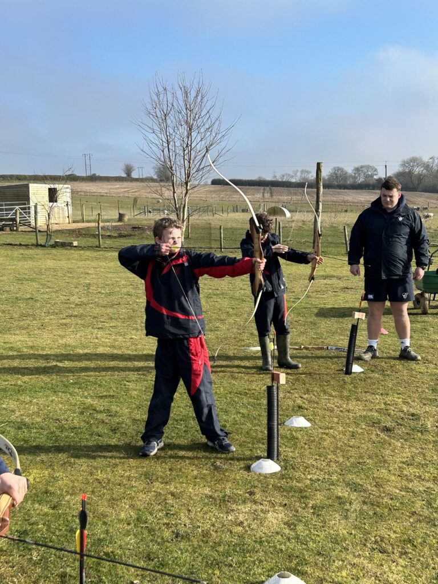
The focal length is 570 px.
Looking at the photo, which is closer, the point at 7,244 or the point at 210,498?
the point at 210,498

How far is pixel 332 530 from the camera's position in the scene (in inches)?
140

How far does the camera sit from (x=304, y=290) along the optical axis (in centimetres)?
1436

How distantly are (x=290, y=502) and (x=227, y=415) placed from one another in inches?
69.1

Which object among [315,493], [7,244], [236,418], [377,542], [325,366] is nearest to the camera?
[377,542]

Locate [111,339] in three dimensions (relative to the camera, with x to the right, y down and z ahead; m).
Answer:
(-1.70, 0.75, 8.98)

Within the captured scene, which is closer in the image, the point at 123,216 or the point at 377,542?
the point at 377,542

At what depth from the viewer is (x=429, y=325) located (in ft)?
32.1

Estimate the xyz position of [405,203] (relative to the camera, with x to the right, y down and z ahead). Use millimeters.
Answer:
(2449, -1155, 7461)

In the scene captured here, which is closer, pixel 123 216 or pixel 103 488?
pixel 103 488

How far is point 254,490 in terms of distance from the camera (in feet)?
13.4

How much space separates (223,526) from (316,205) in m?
11.3

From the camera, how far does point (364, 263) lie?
7539 mm

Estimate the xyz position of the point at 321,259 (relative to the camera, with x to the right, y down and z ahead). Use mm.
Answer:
(1153, -361, 6375)

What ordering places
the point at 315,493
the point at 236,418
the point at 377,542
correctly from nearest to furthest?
the point at 377,542 < the point at 315,493 < the point at 236,418

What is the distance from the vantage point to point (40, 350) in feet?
27.1

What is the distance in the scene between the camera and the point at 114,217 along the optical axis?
175 feet

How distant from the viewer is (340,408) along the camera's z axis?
580 cm

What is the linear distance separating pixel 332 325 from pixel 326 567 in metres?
6.99

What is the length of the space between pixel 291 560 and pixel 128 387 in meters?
3.65

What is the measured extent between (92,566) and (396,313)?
541 cm

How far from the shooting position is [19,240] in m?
28.5

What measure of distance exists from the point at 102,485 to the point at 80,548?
5.66 feet
